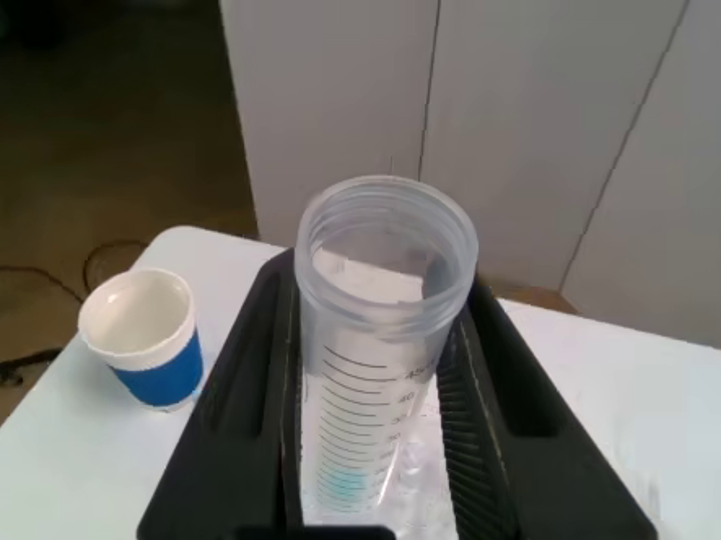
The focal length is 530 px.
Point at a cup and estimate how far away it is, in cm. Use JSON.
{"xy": [144, 334], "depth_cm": 36.9}
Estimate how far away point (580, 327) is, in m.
0.440
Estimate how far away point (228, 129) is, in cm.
210.1
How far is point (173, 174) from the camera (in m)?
1.928
